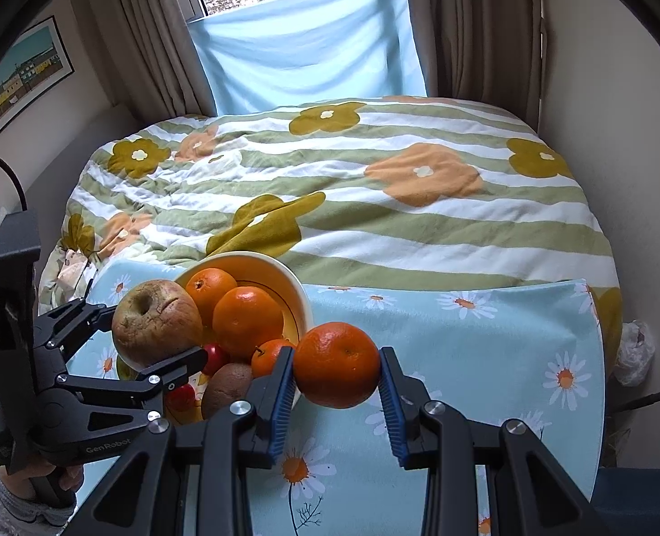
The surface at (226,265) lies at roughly 275 millimetres from the camera.
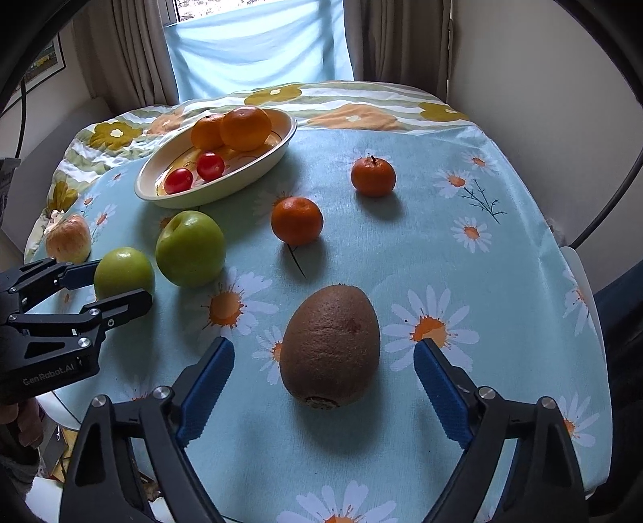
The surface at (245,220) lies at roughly 201 millimetres from the camera.
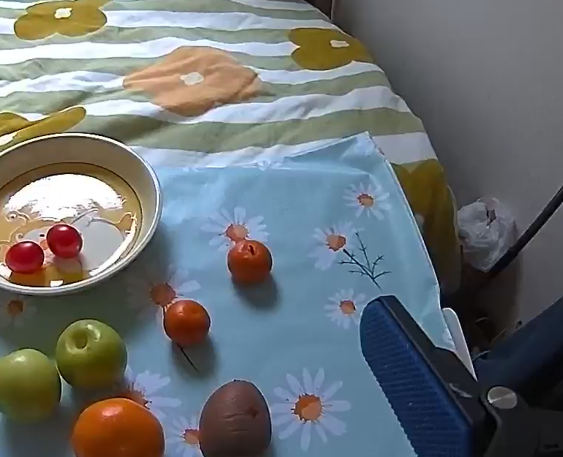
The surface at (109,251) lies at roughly 381 millimetres from the camera.
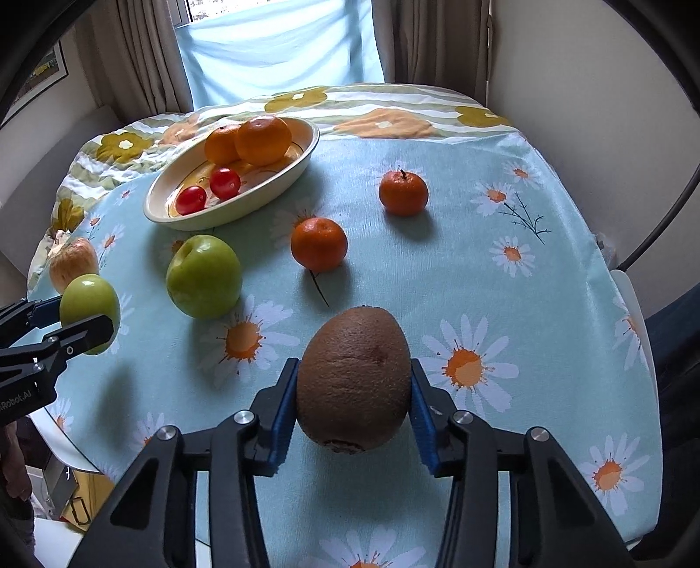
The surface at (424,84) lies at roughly 1005 millimetres from the camera.
